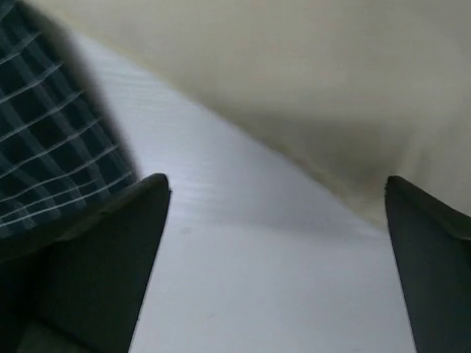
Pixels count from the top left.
Is the pillow @ (384, 24) still farther away than 7 centimetres along the line the tool tip is pointing? (Y/N)
Answer:
Y
What's the lateral misalignment of the pillow @ (384, 24) relative to the jaws, in centimeters? Number only. Use signs: + is left.
Answer:
-5.3
Q: lateral offset of the pillowcase @ (12, 136) from the end effector's fingertips. Measure in centimeters. Number only. Positive means left.
Answer:
13.7
how far till the fingertips are even with the pillowcase @ (12, 136)
Measure in centimeters. Number only.
Answer:
4.6
